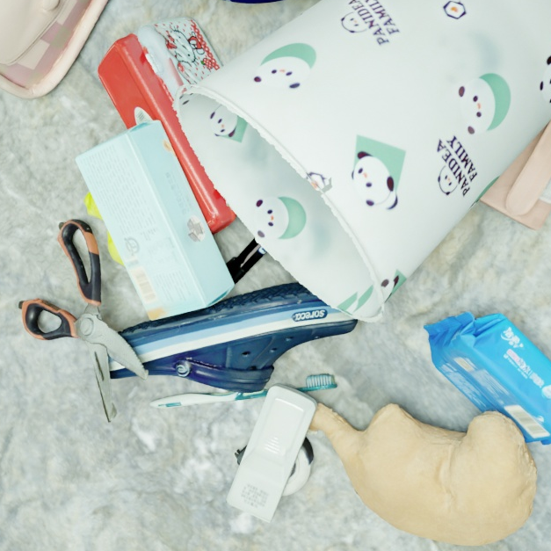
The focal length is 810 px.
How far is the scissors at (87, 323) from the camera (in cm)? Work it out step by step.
Edge pixels: (67, 220), (111, 419)
True size parallel to the image plane: about 19.5 cm
Size in pixels = sqrt((111 - 67)^2 + (419 - 220)^2) = 204 px
Depth = focal length * true size / size in pixels = 810 * 19.5 / 204 = 77.4 cm
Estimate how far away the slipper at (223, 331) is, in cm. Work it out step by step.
Edge pixels: (147, 371), (347, 315)
True size parallel to the image plane: about 19.5 cm
Size in pixels = sqrt((347 - 147)^2 + (371 - 315)^2) = 208 px
Depth = focal length * true size / size in pixels = 810 * 19.5 / 208 = 75.9 cm
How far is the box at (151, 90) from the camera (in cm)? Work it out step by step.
Edge pixels: (129, 33), (232, 223)
True size parallel to the image plane: about 20.8 cm
Size in pixels = sqrt((232 - 129)^2 + (223 - 33)^2) = 216 px
Depth = focal length * true size / size in pixels = 810 * 20.8 / 216 = 78.0 cm
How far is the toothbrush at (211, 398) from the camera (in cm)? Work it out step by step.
Edge pixels: (151, 403), (336, 379)
True size parallel to the image plane: about 18.5 cm
Size in pixels = sqrt((336 - 151)^2 + (403 - 379)^2) = 187 px
Depth = focal length * true size / size in pixels = 810 * 18.5 / 187 = 80.1 cm
